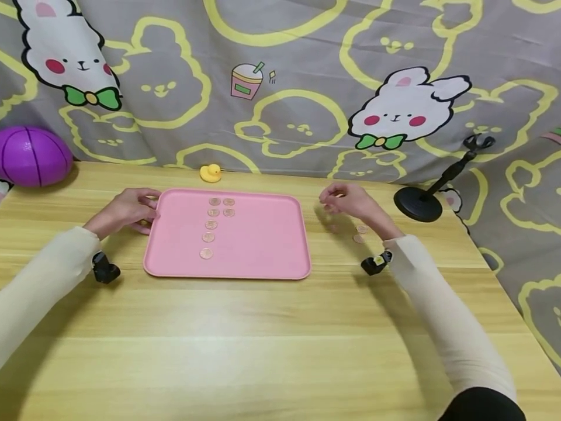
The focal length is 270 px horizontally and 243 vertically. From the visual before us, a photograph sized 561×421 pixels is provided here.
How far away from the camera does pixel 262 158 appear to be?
641 millimetres

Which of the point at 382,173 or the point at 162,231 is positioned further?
the point at 382,173

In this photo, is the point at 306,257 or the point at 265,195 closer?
the point at 306,257

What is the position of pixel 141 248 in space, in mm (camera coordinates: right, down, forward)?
(-252, 77, 472)

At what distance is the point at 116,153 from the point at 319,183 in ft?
1.587

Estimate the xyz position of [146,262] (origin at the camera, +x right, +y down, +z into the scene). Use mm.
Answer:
(-236, 102, 458)

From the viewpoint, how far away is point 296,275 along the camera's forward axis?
19.67 inches

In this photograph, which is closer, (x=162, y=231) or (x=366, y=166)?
(x=162, y=231)

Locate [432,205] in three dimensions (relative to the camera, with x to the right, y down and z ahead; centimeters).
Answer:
(36.7, -1.4, 69.8)

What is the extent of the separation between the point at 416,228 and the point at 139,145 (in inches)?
26.52

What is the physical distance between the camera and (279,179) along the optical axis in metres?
0.677

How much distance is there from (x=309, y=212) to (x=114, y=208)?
0.395m

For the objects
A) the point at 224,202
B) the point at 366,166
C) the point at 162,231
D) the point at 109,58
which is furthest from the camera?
the point at 366,166

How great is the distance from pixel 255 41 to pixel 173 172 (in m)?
0.353

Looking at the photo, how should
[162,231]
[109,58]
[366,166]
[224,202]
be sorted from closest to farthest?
[109,58]
[162,231]
[224,202]
[366,166]

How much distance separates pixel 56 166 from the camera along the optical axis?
0.478 metres

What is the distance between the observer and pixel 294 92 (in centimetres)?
50.4

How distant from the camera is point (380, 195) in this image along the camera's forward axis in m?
0.719

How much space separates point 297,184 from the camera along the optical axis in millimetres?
678

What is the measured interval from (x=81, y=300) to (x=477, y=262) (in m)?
0.782

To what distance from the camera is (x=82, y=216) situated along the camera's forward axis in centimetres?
48.5

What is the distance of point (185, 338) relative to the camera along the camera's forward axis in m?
0.403

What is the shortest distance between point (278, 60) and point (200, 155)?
10.84 inches
